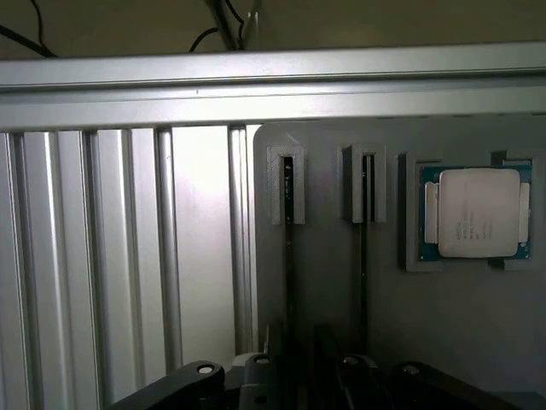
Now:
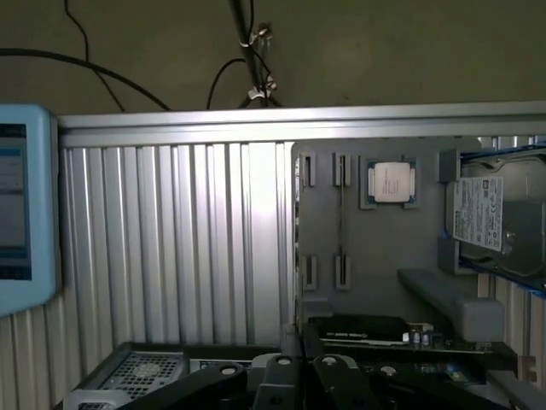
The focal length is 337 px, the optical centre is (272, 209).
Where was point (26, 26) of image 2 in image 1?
out of view
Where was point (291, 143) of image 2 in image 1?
[255, 128]
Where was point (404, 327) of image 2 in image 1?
out of view
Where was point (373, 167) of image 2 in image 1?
[435, 181]
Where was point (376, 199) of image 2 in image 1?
[442, 251]
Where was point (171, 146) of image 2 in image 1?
[17, 134]
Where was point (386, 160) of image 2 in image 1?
[465, 164]
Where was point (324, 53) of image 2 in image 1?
[327, 32]
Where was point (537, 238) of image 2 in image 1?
out of view
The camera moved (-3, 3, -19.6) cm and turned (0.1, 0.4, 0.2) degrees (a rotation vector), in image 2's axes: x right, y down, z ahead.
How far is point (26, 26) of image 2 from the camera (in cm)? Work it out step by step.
In image 1: out of view, so can't triangulate
Estimated depth ≈ 122.0 cm
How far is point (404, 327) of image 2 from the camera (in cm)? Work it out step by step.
In image 1: out of view, so can't triangulate
Estimated depth ≈ 31.2 cm
